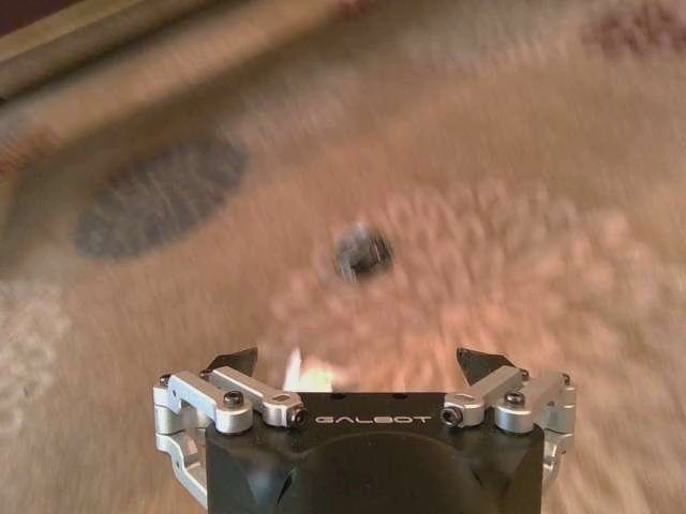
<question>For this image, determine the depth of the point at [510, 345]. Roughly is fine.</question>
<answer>38 centimetres, roughly.</answer>
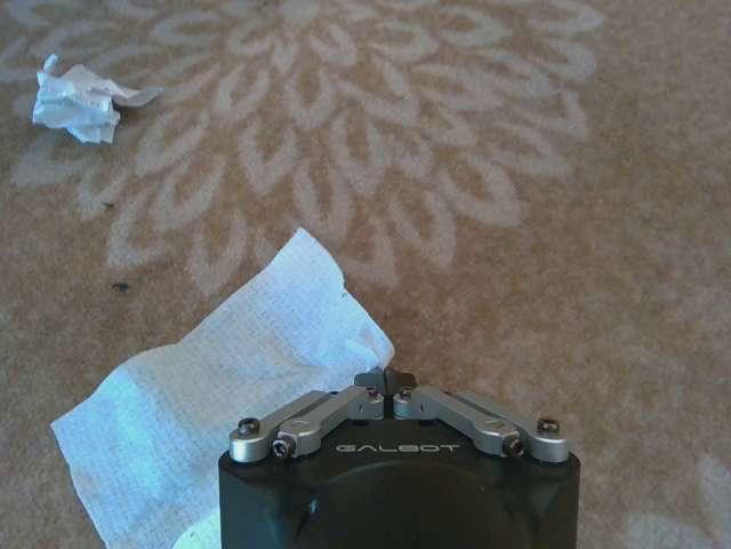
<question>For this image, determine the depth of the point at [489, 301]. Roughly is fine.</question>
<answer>26 centimetres, roughly.</answer>
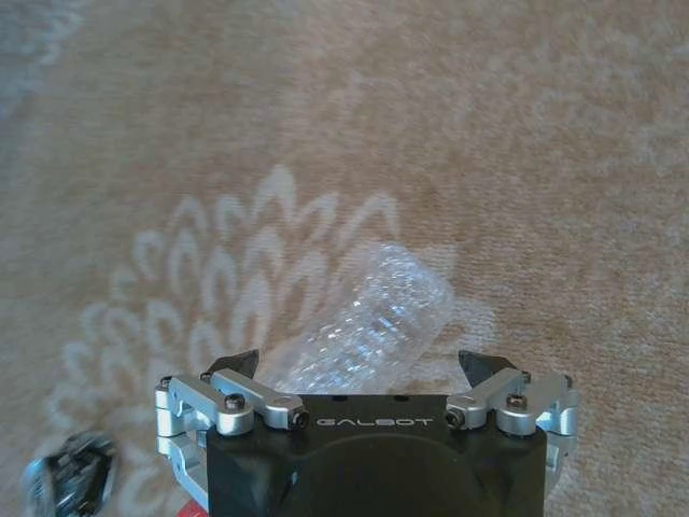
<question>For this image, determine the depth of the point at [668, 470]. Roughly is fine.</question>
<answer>21 centimetres, roughly.</answer>
